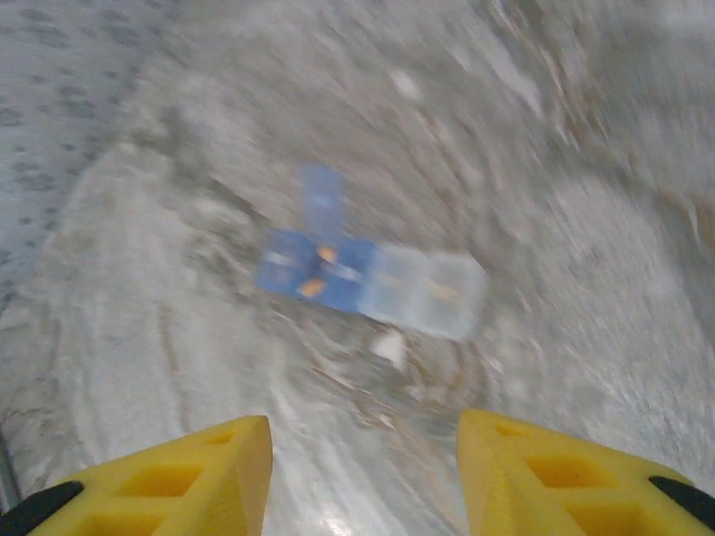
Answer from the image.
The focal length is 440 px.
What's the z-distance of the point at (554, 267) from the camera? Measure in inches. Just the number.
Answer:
8.1
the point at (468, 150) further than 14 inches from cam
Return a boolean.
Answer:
false
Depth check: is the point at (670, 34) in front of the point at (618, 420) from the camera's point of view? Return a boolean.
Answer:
false
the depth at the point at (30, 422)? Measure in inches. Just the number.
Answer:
16.7
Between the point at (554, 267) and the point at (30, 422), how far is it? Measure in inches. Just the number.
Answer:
19.4
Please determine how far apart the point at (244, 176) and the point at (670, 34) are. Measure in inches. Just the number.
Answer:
11.6
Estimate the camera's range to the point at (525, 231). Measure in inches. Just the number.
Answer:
8.6
